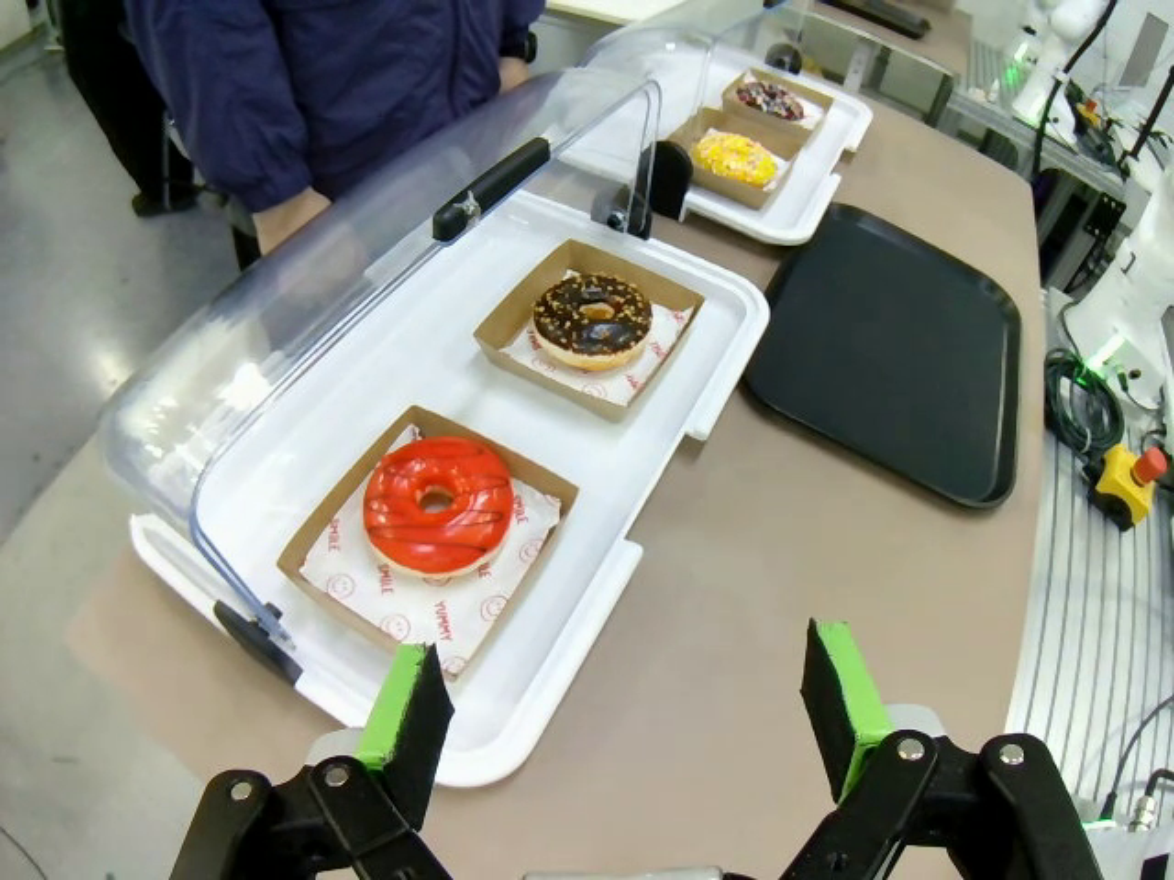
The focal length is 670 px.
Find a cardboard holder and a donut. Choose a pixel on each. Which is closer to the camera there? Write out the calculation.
Cardboard holder: pixel (573, 255), depth: about 54.9 cm
Donut: pixel (437, 499), depth: about 40.0 cm
Compare the depths: 40.0 < 54.9
Closer: donut
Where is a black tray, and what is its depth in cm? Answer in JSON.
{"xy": [886, 352], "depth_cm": 56.4}
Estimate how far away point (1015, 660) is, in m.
0.400
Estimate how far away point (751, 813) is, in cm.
33.8
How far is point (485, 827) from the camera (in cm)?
32.2
